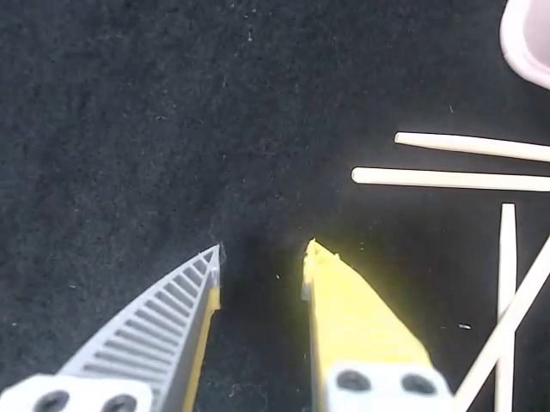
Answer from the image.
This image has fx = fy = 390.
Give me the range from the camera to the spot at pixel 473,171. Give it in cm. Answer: It's about 15.1 centimetres away.
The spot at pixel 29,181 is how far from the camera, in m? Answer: It's 0.140 metres away.
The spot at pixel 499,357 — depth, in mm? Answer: 150 millimetres or so.
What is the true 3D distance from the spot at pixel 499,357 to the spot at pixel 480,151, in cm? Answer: Close to 7.9 centimetres.
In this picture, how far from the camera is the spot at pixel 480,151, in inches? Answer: Estimated at 5.9 inches.
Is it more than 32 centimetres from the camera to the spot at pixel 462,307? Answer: Nope
